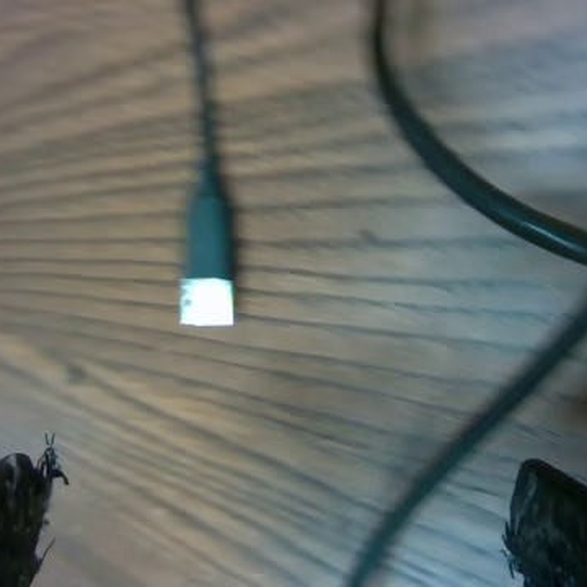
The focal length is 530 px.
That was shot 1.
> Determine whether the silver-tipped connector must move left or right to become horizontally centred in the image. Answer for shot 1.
right
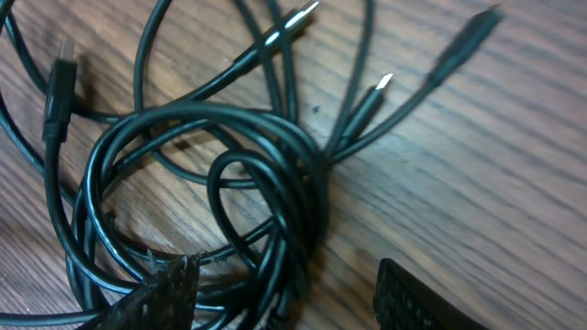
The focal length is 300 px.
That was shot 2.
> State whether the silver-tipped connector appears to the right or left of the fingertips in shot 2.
right
